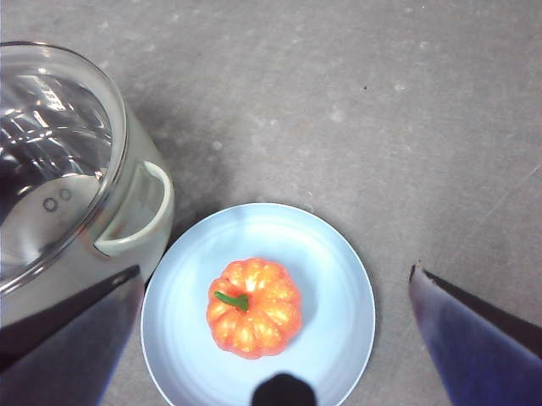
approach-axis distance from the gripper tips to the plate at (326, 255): 8.2 in
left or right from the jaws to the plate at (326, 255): Right
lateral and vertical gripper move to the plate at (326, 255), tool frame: 1.9 in to the right / 4.3 in down
